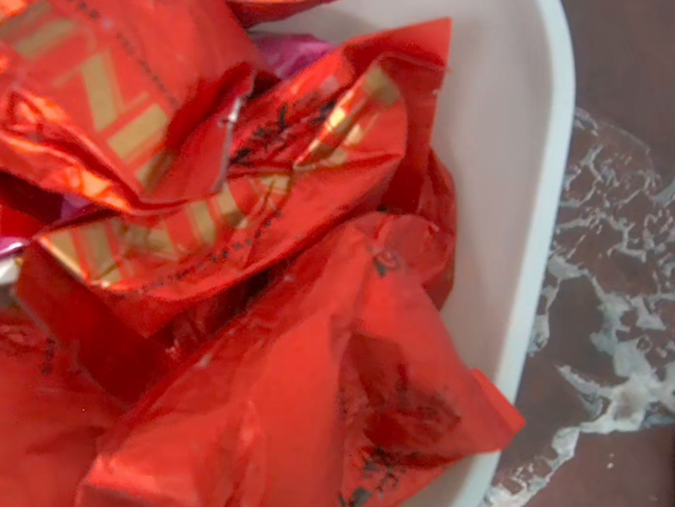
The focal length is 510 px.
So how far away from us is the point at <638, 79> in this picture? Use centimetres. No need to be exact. 21 centimetres
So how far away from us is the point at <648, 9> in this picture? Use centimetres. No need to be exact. 22 centimetres
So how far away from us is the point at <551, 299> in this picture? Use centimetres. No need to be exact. 20 centimetres
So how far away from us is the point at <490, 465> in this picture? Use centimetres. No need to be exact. 12 centimetres
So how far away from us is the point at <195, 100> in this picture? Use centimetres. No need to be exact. 9 centimetres
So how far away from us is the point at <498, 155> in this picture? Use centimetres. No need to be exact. 14 centimetres
